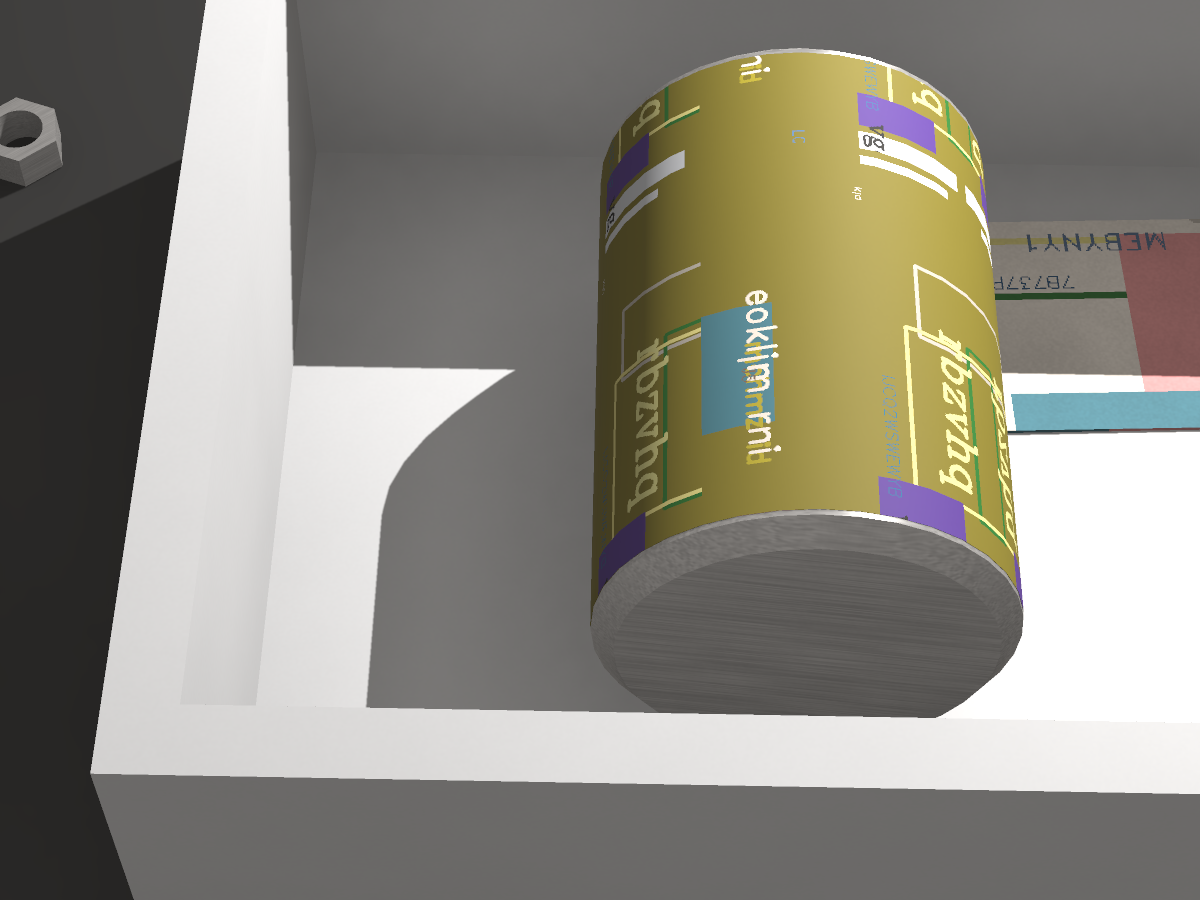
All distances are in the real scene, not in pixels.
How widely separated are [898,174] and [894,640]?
0.084 meters

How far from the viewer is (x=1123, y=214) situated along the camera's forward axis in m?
0.534

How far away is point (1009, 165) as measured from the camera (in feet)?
1.776

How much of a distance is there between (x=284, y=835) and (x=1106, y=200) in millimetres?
241

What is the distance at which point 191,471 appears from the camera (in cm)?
40.8

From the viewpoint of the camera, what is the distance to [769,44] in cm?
51.3

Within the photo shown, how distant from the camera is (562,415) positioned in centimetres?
50.3

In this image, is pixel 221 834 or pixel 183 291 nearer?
pixel 221 834

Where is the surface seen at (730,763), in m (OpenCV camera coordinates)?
(0.020, 0.047, 0.378)

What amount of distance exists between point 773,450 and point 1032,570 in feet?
0.311

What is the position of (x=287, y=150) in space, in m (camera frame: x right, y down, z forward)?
(-0.062, -0.059, 0.495)

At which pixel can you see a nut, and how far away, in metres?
[35,153], 0.535 metres

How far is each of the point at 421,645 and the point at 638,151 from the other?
0.101 meters

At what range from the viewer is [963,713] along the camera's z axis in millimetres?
465

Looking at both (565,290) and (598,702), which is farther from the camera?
(565,290)

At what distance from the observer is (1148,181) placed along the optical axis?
1.768ft

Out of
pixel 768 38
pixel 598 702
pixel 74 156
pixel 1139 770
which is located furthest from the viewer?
pixel 74 156

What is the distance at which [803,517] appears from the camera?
0.401 m
